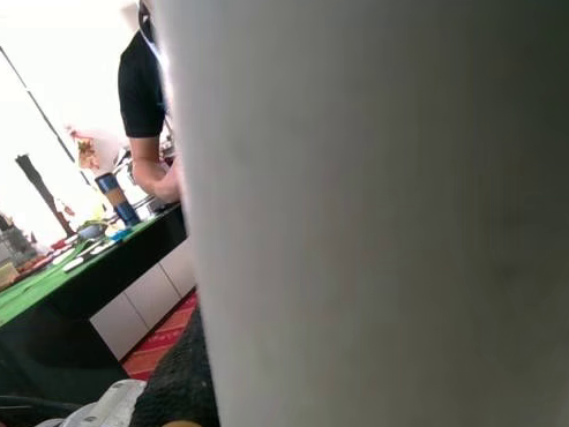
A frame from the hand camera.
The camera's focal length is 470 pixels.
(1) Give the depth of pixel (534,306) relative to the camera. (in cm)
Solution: 4.2 cm.
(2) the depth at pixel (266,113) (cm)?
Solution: 4.2 cm.
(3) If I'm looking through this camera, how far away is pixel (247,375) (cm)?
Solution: 5.6 cm.
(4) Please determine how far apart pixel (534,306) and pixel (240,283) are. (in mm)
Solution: 29 mm.
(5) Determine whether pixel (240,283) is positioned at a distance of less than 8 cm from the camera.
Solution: Yes.
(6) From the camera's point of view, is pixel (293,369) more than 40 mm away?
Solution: Yes.
